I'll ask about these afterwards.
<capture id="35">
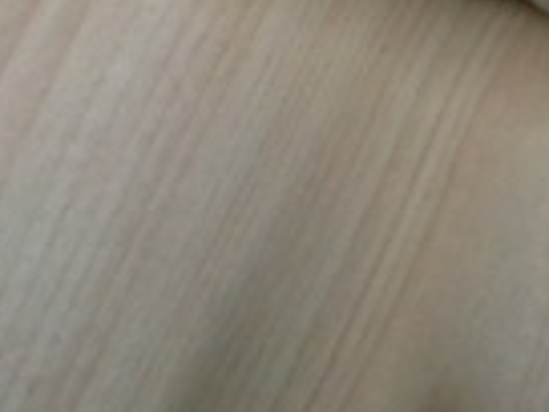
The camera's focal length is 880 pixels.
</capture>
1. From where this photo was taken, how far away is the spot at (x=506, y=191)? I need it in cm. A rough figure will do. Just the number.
14
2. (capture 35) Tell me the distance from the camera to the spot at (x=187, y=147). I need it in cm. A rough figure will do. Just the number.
15
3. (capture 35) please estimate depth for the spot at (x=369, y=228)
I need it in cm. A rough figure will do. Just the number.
14
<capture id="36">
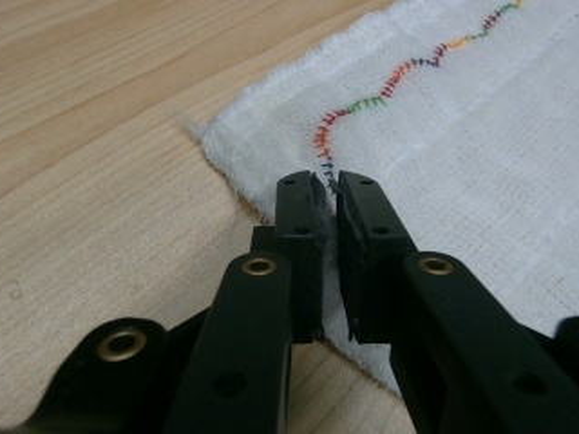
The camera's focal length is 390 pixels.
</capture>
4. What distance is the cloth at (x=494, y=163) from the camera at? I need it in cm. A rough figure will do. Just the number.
13
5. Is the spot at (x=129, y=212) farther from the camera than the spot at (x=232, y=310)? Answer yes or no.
yes
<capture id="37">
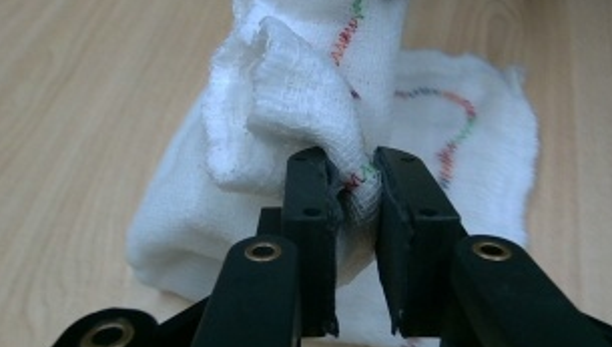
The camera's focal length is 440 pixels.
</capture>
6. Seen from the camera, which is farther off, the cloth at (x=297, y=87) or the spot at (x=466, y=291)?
cloth at (x=297, y=87)
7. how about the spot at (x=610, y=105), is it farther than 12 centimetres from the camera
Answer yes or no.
yes
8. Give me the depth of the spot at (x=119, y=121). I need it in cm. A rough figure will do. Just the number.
22
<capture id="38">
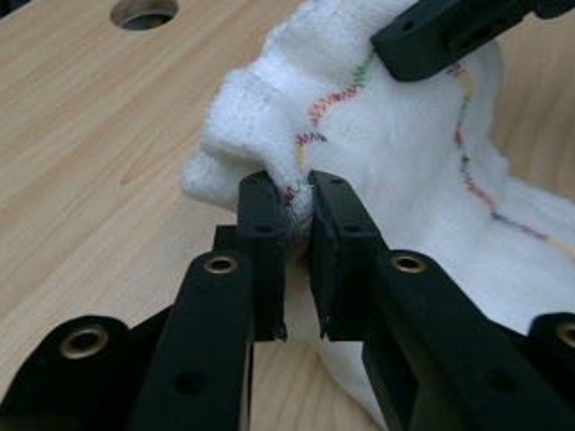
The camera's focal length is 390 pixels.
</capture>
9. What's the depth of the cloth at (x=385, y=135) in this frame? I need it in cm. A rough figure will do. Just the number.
13
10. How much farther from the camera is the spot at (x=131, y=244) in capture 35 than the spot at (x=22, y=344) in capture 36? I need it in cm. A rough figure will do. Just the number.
5
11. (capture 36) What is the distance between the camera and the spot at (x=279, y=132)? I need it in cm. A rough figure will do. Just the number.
11
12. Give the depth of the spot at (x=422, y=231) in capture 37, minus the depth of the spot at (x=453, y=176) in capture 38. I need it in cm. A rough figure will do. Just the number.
-9
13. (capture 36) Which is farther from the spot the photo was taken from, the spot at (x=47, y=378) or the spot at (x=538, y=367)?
spot at (x=47, y=378)
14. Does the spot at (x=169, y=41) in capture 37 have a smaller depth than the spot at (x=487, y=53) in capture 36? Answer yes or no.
no
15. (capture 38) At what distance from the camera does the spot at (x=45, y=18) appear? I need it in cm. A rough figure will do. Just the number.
27
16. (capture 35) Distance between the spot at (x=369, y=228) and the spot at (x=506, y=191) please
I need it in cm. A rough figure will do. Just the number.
2
